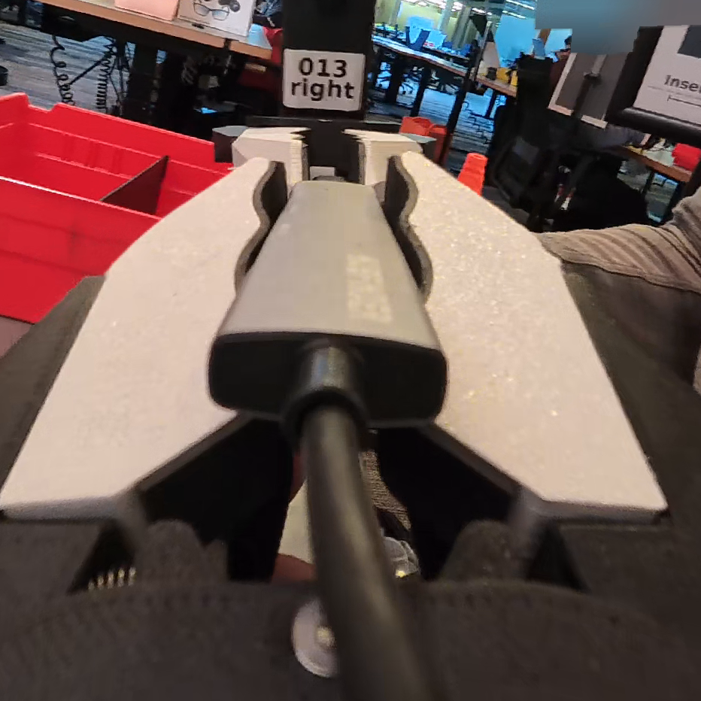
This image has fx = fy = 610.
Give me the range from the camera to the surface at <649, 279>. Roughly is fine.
0.39 m

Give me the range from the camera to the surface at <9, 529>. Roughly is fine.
0.07 m

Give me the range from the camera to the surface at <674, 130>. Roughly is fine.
0.65 m

